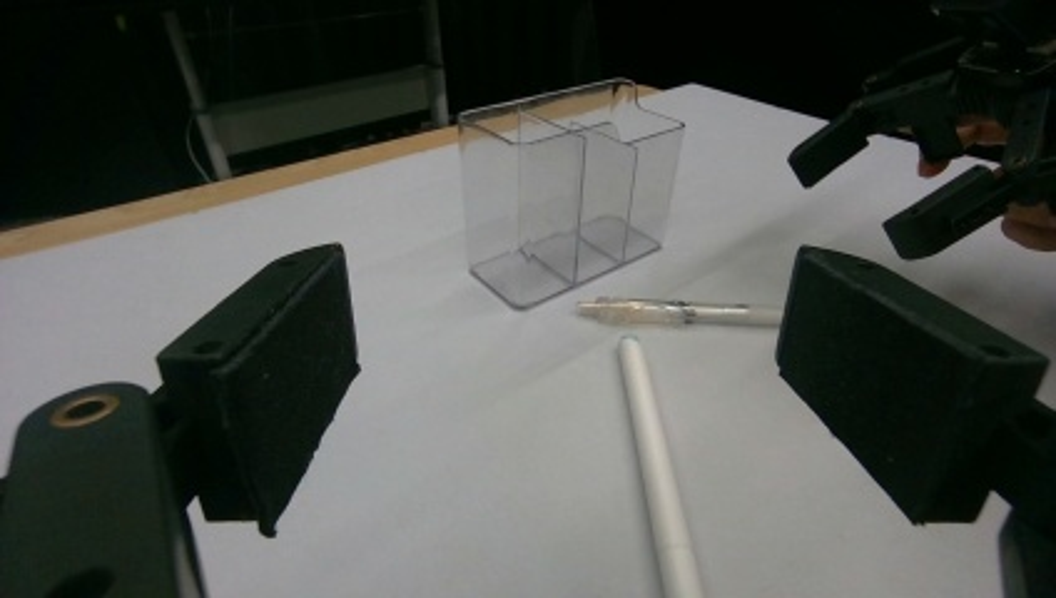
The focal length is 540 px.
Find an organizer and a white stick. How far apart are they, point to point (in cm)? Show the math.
Organizer: at (566, 153), depth ≈ 27.7 cm
White stick: at (673, 541), depth ≈ 19.2 cm
Gap in the image plane ≈ 16.5 cm
Depth gap = 27.7 − 19.2 = 8.5 cm
Total distance = √(gap in the image plane² + depth gap²) = √(16.5² + 8.5²) = 18.6 cm
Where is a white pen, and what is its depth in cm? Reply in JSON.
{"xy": [611, 310], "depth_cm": 31.2}
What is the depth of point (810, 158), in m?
0.31
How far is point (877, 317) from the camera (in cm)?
8.2
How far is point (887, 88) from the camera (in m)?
0.30
